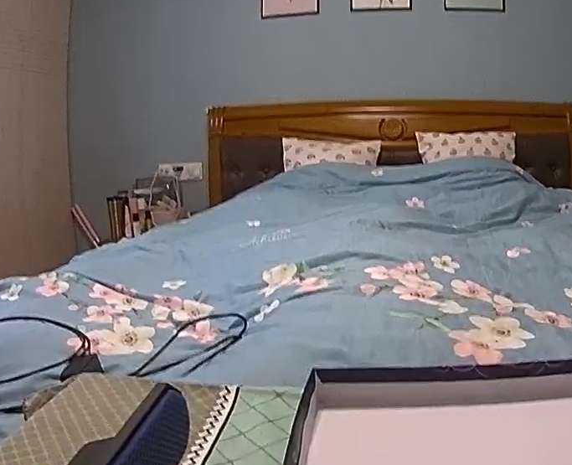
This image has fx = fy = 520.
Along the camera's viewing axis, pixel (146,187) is 272 cm out.
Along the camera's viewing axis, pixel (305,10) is 239 cm out.
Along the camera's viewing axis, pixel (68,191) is 286 cm out.
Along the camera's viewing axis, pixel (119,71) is 269 cm out.
